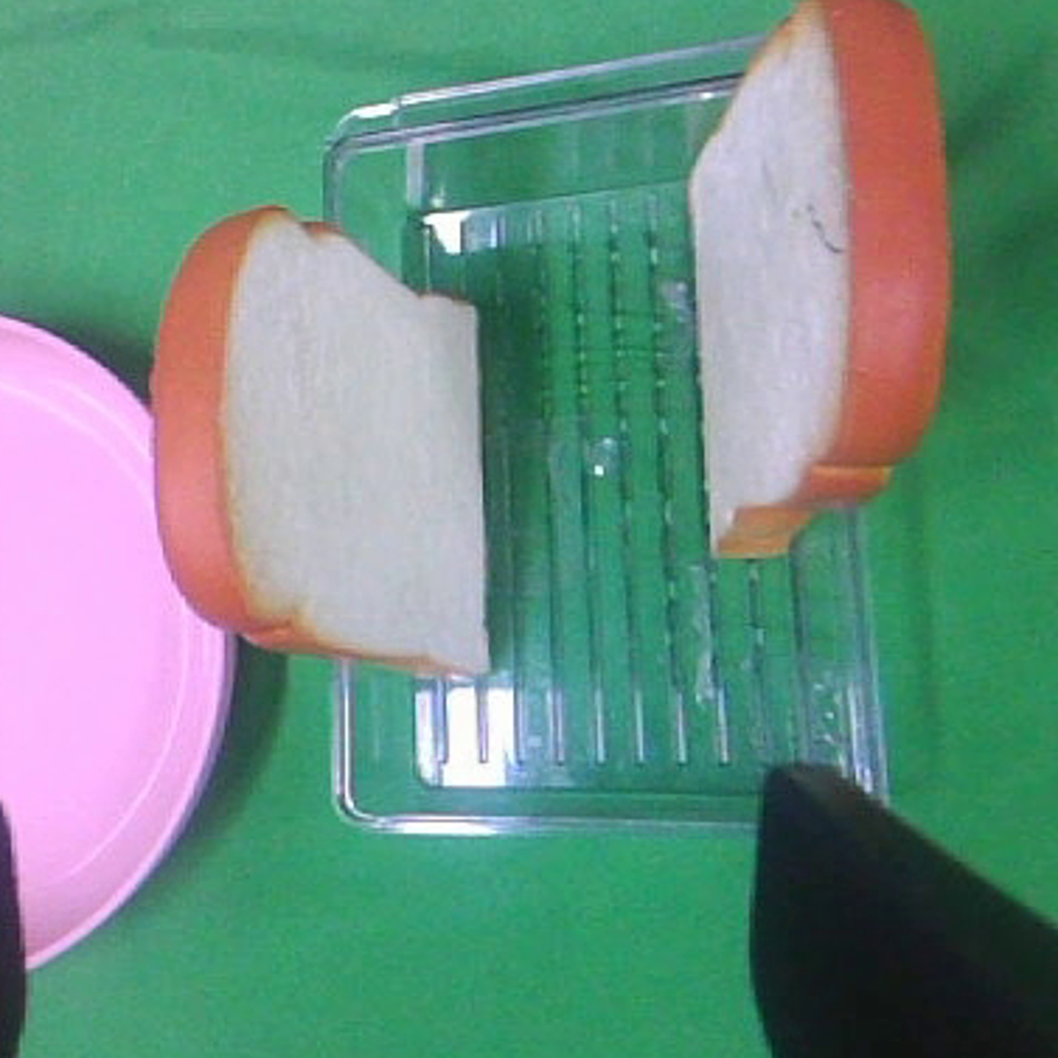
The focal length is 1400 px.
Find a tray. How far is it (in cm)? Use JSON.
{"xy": [663, 669], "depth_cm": 38.7}
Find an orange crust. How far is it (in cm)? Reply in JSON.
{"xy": [888, 94], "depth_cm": 26.6}
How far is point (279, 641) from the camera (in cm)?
31.1
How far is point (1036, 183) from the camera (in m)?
0.376
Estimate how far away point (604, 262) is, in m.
0.412
